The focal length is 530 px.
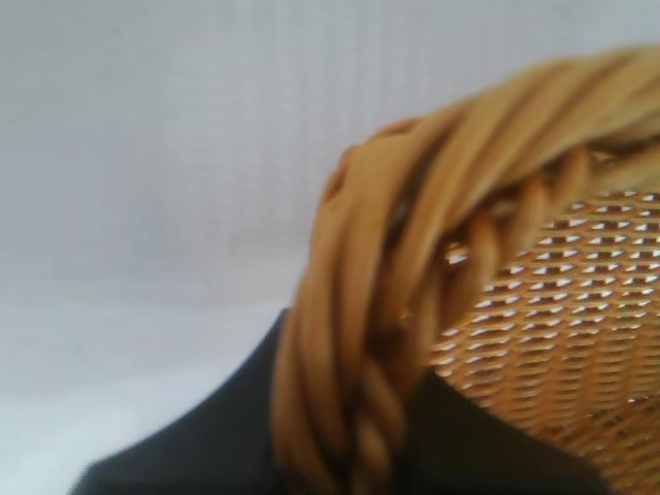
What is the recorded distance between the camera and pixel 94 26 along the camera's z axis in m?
0.174

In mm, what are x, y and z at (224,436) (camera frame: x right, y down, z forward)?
(-14, 25, 67)

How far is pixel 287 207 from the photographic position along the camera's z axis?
22.3 cm

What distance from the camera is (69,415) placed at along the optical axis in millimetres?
226

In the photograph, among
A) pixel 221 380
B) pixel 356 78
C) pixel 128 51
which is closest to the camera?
pixel 128 51

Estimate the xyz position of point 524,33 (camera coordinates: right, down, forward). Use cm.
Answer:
(8.0, -8.6, 22.9)

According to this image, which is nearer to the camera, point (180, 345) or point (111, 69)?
point (111, 69)

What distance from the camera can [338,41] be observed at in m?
0.204

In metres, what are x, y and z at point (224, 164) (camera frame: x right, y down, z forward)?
(-0.043, -0.027, 0.207)

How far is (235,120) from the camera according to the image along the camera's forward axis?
202 millimetres

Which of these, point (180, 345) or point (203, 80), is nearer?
point (203, 80)

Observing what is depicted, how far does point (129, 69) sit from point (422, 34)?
0.367 ft

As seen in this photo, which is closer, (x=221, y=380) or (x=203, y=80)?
(x=203, y=80)

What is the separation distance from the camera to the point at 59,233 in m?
0.195

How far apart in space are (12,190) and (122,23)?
68mm

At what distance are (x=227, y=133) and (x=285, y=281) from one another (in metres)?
0.071

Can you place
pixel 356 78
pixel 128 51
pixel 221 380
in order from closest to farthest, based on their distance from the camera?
pixel 128 51, pixel 356 78, pixel 221 380

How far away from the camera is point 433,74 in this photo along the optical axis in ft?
0.730

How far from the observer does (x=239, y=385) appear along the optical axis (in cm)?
8.4

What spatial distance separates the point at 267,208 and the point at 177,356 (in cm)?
7.7

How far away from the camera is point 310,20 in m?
0.197

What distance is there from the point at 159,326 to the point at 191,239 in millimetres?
41

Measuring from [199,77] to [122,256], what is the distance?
74 millimetres
